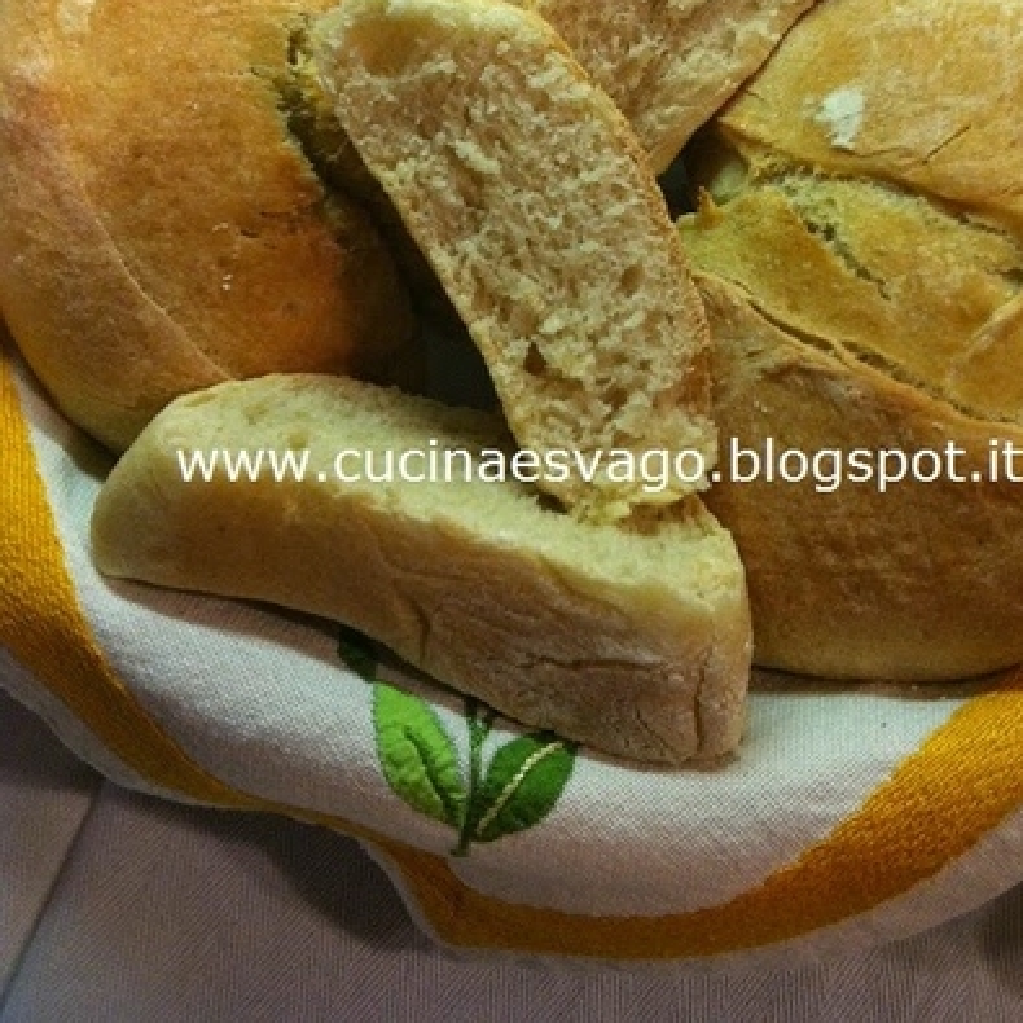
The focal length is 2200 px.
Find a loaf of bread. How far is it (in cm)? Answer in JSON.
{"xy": [444, 558], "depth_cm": 42.5}
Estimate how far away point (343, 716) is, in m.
0.43
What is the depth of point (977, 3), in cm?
45.8
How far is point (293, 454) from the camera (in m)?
0.43
